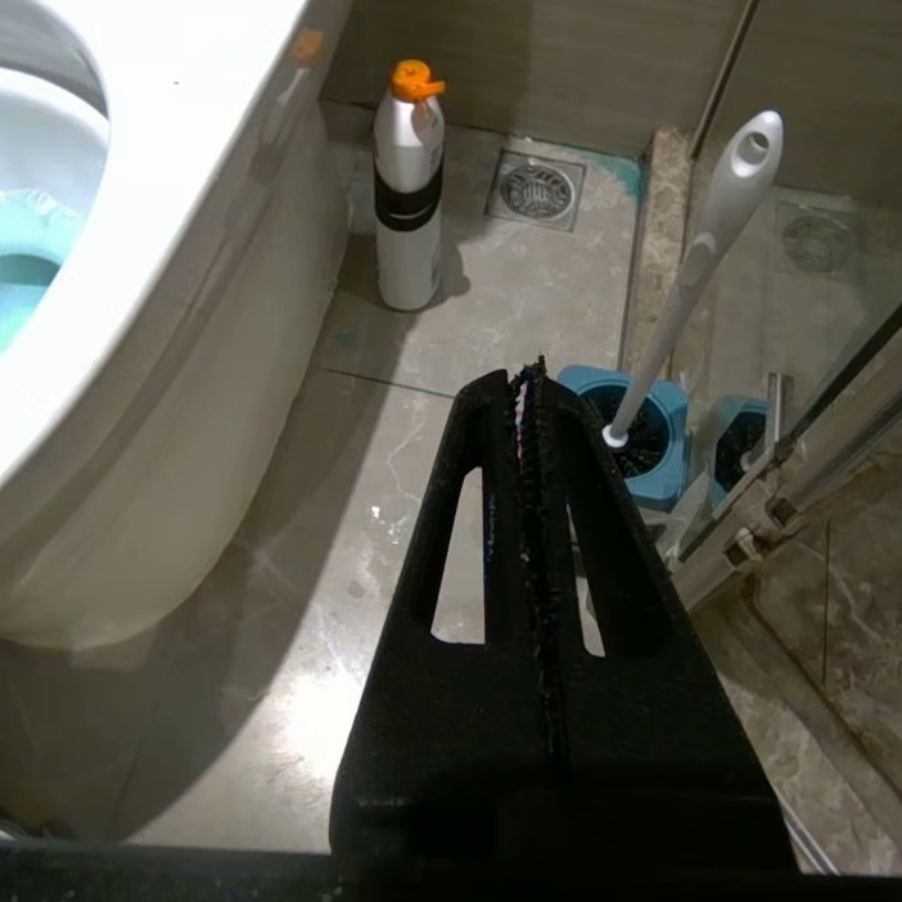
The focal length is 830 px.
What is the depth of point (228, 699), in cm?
67.3
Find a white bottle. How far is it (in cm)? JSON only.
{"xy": [410, 109], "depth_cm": 63.4}
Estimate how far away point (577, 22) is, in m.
0.807
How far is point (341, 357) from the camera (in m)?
0.820
